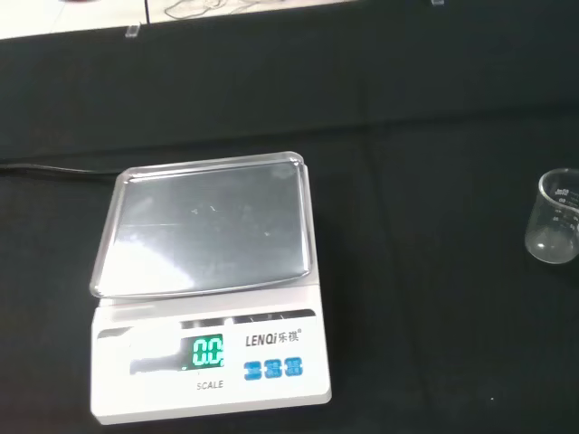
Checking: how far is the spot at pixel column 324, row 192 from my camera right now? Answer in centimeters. 61.4 centimeters from the camera.
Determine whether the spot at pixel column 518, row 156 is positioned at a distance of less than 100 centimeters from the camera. Yes.
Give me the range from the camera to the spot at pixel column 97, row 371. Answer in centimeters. I'd estimate 44.4 centimeters.
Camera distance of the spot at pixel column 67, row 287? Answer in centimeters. Maybe 55.1 centimeters.
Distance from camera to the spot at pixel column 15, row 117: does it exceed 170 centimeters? No.
